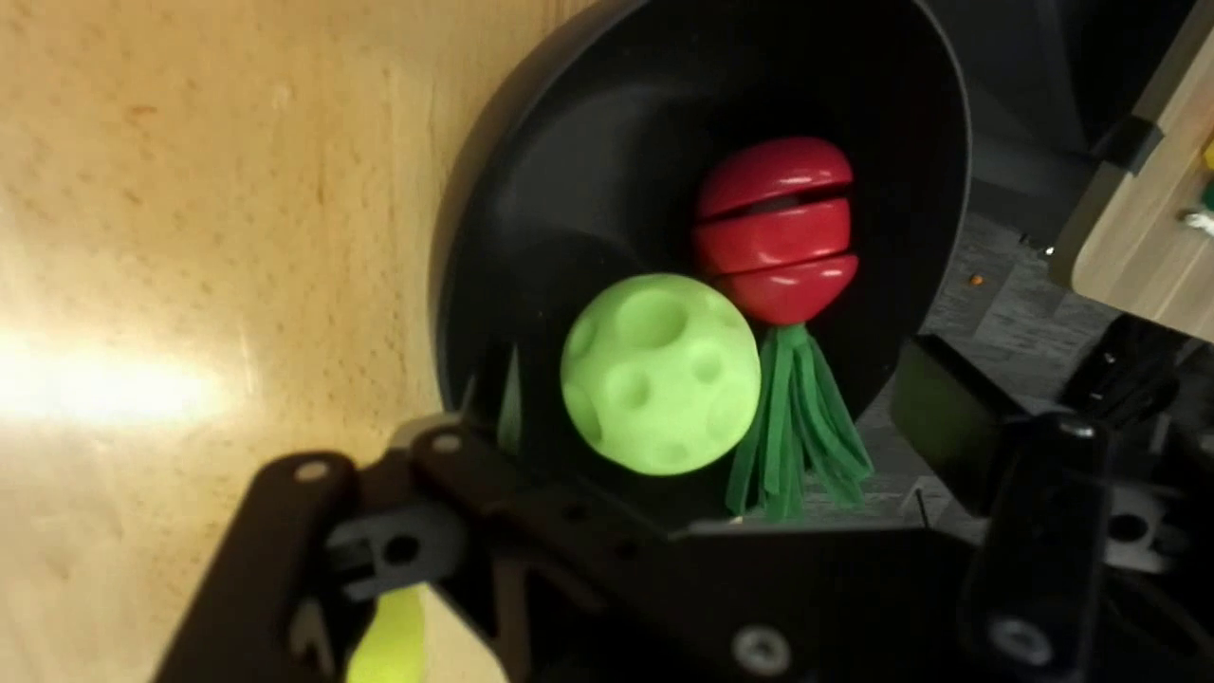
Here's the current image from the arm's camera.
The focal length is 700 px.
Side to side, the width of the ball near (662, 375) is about 63 mm.
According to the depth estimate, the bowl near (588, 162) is 223 mm from the camera.
